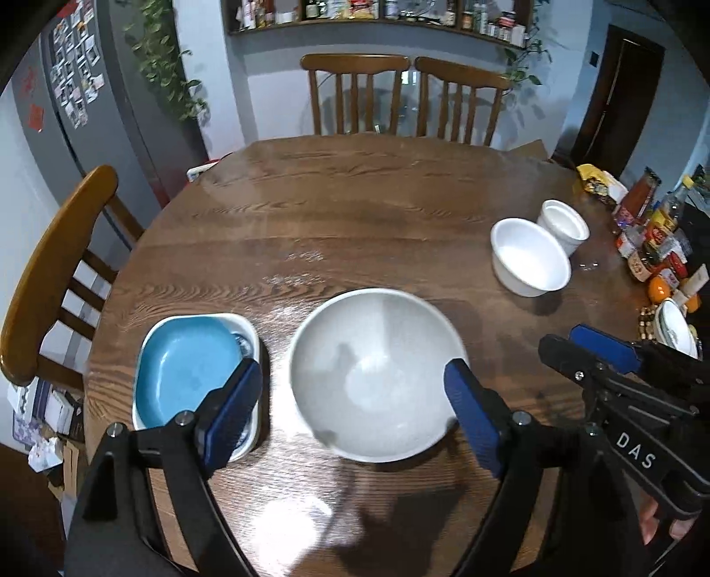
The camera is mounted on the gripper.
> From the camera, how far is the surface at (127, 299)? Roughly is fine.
Approximately 294 mm.
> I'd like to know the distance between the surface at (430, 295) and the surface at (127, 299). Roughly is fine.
Approximately 419 mm.
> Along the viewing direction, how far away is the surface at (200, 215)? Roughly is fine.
About 386 mm.
